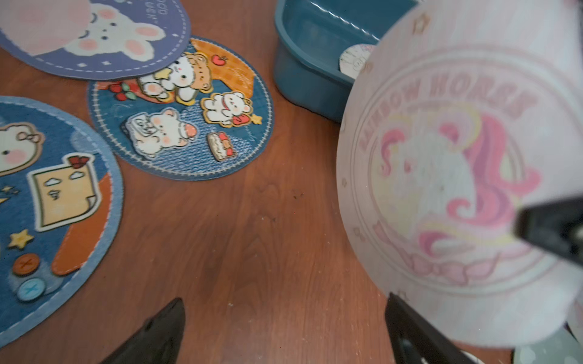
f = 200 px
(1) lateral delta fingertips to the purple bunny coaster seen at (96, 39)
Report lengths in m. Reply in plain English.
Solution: It's 0.194 m left.
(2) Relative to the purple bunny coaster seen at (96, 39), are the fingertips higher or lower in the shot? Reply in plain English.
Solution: The fingertips are lower in the shot.
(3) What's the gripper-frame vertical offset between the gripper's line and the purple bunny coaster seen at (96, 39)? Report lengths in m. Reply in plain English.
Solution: The purple bunny coaster seen at (96, 39) is 0.119 m up.
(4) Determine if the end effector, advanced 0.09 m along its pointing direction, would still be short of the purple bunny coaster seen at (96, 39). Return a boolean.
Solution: true
